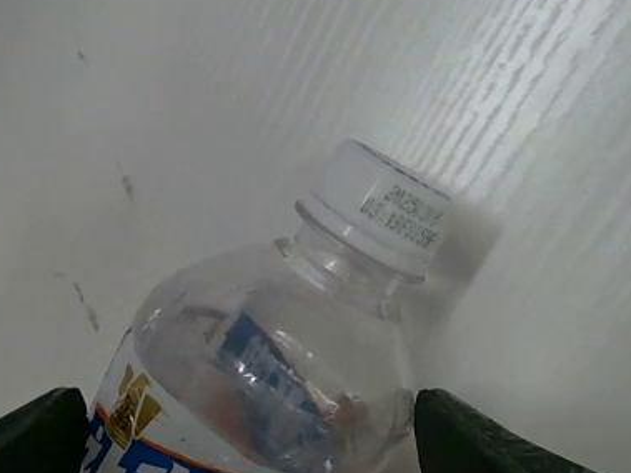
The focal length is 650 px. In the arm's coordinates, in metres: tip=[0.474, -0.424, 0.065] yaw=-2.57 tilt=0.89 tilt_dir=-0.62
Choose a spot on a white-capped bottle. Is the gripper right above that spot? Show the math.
White-capped bottle: at (253, 405)
Where the gripper would land: (248, 401)
Offset right in the picture ≈ 0.012 m
Offset up in the picture ≈ 0.004 m
Picture right, in the arm's axes = (cos(yaw), sin(yaw)) = (cos(-2.57), sin(-2.57)) = (-0.841, -0.541)
Picture up, in the arm's axes = (-sin(yaw), cos(yaw)) = (0.541, -0.841)
Move = offset right · picture right + offset up · picture up = 0.012 · (-0.841, -0.541) + 0.004 · (0.541, -0.841) = (-0.008, -0.010) m
Goal = tip + move = (0.474, -0.424) + (-0.008, -0.010) = (0.466, -0.434) m
Length of the move = √((-0.008)² + (-0.010)²) = 0.013 m
Lined up (within 0.02 m)? 0.013 < 0.02, so yes
